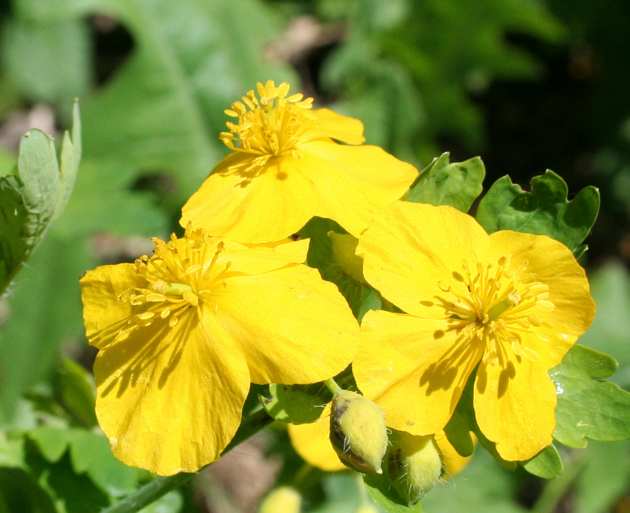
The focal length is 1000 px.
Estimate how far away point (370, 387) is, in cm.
8.9
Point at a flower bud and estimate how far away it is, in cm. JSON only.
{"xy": [358, 431], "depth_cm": 8.4}
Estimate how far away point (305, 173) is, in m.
0.103
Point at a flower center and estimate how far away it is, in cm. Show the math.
Location: (497, 305)
Opposite edges: (452, 273), (544, 339)
Apparent size = sqrt((544 - 452)**2 + (339 - 273)**2) = 113 px
Real size ~ 1.1 cm
Depth = focal length * real size / apparent size = 1000 * 1.1 / 113 = 9.7 cm
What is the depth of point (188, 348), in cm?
9.1
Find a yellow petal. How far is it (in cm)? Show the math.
Location: (170, 395)
Opposite edges: (119, 458), (221, 331)
Apparent size = sqrt((221 - 119)**2 + (458 - 331)**2) = 163 px
Real size ~ 1.5 cm
Depth = focal length * real size / apparent size = 1000 * 1.5 / 163 = 9.2 cm
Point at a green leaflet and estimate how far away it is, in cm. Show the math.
Location: (541, 210)
Opposite edges: (480, 202), (596, 216)
Apparent size = sqrt((596 - 480)**2 + (216 - 202)**2) = 117 px
Real size ~ 1.2 cm
Depth = focal length * real size / apparent size = 1000 * 1.2 / 117 = 10.3 cm
